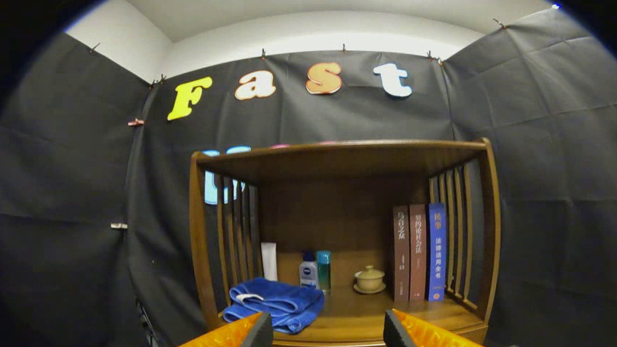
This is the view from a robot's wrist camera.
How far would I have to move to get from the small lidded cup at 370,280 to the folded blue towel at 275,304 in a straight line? ~10.5 inches
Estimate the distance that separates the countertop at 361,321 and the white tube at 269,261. ~13.2 inches
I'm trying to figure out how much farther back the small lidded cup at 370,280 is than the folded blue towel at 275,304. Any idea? ~5.4 inches
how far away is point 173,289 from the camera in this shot ~40.2 inches
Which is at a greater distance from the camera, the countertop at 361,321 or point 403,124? point 403,124
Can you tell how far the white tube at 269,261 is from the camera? ~24.7 inches
